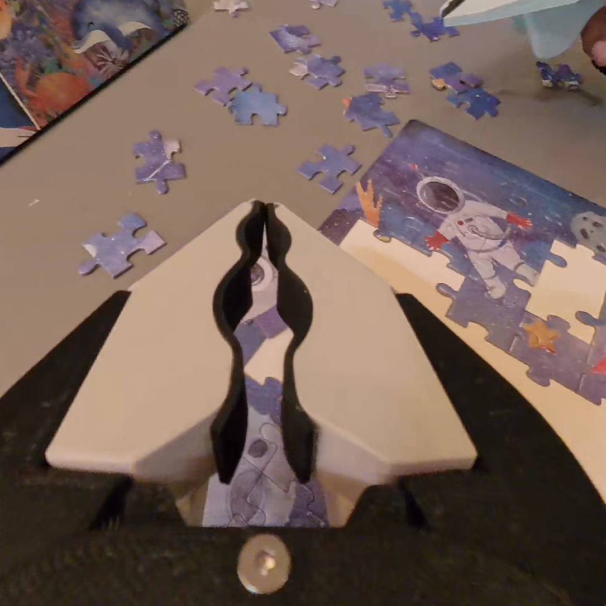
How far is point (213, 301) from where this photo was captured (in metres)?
0.093

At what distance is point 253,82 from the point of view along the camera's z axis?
0.291 metres

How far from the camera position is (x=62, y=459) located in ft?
0.213

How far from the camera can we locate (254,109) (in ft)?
0.913

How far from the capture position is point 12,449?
6.5 centimetres

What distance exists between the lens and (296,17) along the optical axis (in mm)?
335

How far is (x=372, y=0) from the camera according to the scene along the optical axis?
363 mm

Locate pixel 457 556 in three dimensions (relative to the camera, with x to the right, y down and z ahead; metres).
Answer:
(0.017, 0.028, 0.056)

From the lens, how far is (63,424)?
6.9cm

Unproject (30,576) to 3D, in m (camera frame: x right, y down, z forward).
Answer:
(-0.030, 0.029, 0.050)

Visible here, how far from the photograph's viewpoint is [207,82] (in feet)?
0.931
